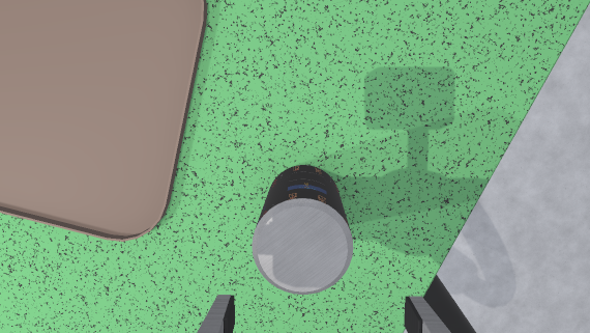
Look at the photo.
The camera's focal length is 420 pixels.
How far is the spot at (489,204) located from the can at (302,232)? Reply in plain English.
The straight-line distance between the spot at (489,204) and the can at (302,232) is 1.196 m.
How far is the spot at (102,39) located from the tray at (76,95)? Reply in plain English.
The straight-line distance between the spot at (102,39) and the tray at (76,95) is 0.056 m.
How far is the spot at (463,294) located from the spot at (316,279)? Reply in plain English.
The straight-line distance between the spot at (463,294) and the spot at (316,279) is 1.256 m.
